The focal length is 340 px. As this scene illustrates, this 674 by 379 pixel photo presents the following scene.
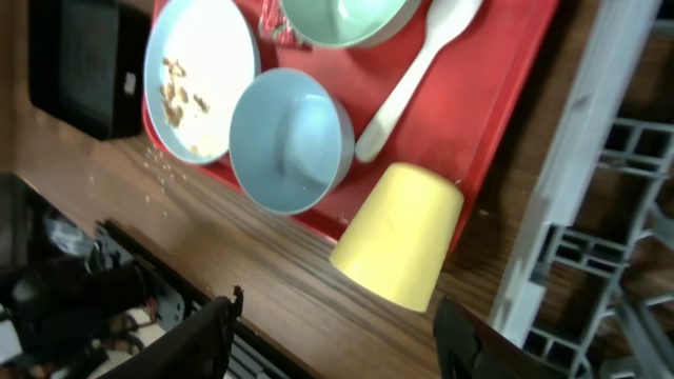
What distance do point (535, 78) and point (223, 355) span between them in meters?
0.242

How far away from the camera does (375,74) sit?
0.281 metres

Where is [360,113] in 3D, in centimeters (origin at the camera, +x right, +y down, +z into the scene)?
(2.3, -6.4, 29.1)

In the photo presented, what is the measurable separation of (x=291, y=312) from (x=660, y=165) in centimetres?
31.4

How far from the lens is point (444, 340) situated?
8.7cm

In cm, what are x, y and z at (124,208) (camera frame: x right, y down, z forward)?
(-30.7, 3.0, 49.9)

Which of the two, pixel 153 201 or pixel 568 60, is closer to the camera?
pixel 568 60

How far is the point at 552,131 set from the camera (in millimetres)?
224

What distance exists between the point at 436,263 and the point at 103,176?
1.708ft

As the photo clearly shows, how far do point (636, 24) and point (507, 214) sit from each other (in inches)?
5.57

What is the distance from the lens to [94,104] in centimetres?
51.2

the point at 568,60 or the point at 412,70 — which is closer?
the point at 568,60

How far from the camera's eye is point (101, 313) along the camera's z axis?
0.381 metres

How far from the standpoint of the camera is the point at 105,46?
48.1 cm

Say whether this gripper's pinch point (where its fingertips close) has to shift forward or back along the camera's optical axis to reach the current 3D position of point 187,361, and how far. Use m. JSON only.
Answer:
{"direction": "back", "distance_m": 0.028}

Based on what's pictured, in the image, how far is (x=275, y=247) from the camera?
1.170 ft

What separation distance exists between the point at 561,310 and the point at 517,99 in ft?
0.477

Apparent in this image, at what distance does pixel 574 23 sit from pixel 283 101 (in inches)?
8.62

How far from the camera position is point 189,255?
431mm

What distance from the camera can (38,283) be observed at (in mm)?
342

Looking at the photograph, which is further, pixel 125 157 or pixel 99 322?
pixel 125 157

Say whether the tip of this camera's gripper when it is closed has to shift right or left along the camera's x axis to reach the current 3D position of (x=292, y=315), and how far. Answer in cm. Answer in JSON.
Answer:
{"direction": "left", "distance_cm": 4.3}

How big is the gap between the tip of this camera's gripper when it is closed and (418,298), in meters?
0.131

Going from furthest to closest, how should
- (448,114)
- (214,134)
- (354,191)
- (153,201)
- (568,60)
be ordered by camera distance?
(153,201) → (214,134) → (354,191) → (448,114) → (568,60)

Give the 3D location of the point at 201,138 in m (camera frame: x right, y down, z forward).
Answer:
(-0.150, -0.057, 0.387)

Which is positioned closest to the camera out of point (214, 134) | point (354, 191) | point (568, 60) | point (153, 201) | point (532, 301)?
point (532, 301)

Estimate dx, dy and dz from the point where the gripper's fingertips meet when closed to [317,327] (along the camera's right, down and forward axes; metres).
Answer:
(-0.016, 0.105, 0.245)
